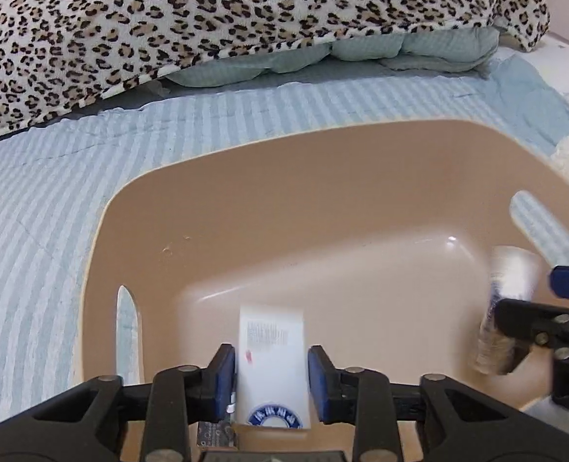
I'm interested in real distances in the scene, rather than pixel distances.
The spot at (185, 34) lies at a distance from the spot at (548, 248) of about 55.2 cm.
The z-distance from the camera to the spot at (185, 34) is 50.3 cm.
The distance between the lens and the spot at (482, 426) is 6.1 cm.
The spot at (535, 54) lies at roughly 60.5 cm from the camera.
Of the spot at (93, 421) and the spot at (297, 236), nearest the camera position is the spot at (93, 421).
